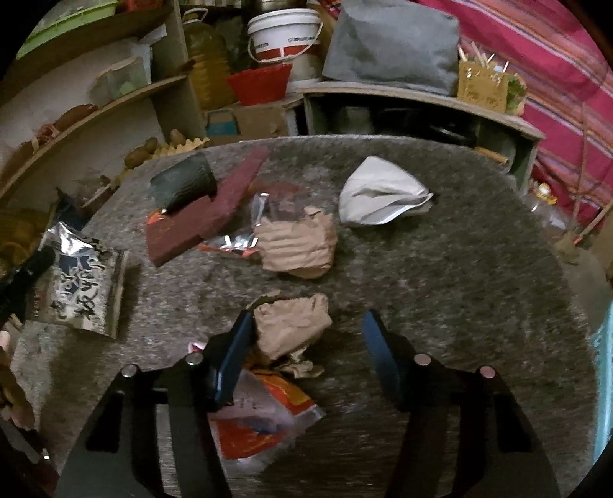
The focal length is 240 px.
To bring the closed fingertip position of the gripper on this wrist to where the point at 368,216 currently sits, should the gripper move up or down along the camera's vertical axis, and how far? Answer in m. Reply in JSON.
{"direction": "up", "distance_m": 0.064}

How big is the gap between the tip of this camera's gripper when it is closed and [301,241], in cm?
4.9

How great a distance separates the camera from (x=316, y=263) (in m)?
0.150

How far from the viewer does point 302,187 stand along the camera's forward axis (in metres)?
0.261

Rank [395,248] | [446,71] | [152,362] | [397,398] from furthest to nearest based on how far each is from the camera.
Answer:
[446,71] > [395,248] > [152,362] > [397,398]

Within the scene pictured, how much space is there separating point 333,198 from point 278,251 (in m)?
0.112

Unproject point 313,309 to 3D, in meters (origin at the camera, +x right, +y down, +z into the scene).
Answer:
(0.003, 0.028, 0.113)

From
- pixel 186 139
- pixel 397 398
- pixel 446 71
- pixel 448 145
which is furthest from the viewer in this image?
pixel 186 139

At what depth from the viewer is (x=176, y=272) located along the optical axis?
193 mm

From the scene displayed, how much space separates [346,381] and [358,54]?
0.891 m

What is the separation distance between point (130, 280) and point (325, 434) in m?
0.224

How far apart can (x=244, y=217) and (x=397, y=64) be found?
698 mm

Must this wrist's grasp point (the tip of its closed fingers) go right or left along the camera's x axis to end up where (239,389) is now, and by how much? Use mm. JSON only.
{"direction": "left", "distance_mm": 31}

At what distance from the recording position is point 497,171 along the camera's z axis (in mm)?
252

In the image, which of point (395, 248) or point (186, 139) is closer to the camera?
point (395, 248)

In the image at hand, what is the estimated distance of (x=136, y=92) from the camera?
1.370 feet

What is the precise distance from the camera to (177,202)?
0.227 m

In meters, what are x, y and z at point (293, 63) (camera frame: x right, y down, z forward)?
(-0.053, -0.715, 0.688)

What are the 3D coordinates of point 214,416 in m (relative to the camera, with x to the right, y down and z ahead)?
(-0.039, 0.069, 0.075)

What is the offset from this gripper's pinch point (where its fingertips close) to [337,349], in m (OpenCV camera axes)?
(0.017, 0.022, 0.003)

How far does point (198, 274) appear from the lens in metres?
0.188

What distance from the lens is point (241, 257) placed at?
197mm

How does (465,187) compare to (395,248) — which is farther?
(465,187)

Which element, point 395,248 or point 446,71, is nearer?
point 395,248

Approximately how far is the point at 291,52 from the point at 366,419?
1005 millimetres

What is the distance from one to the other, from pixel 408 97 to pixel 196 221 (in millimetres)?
616

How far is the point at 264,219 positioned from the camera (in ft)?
0.531
